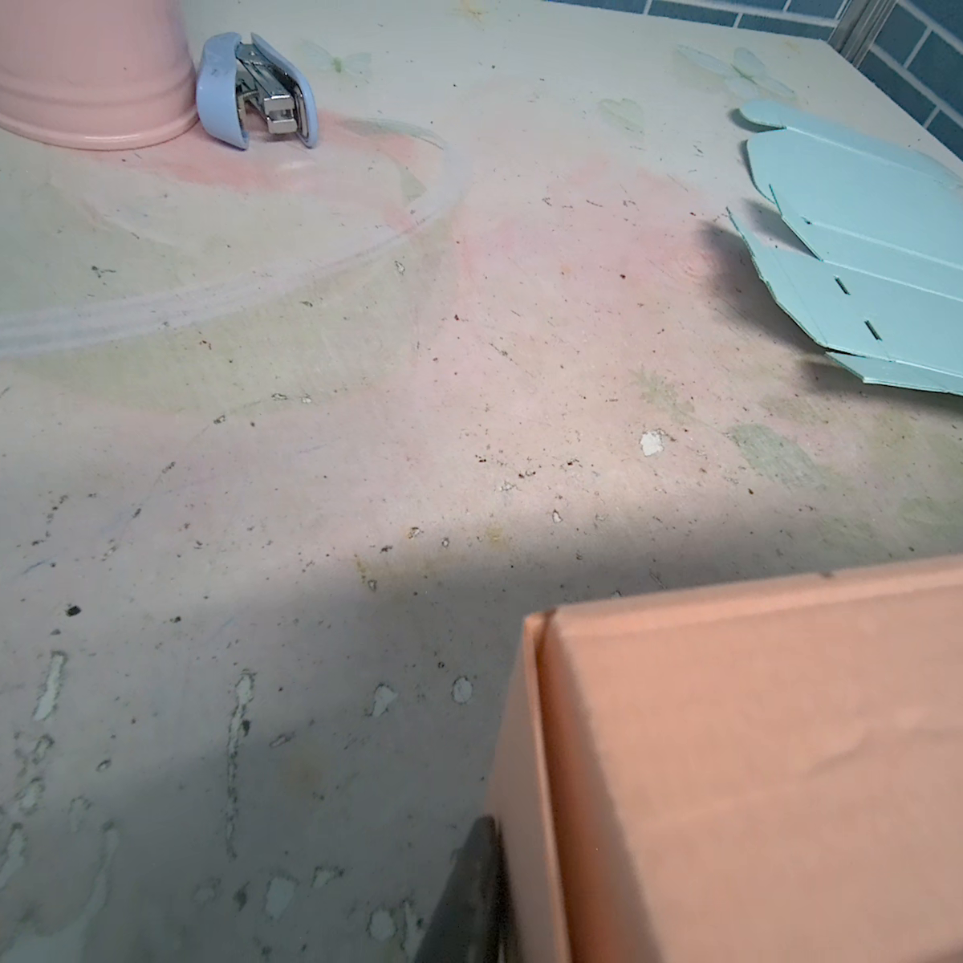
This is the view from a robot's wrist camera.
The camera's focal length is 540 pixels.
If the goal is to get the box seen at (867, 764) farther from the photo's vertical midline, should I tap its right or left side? left
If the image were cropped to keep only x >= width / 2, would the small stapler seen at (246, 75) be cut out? yes
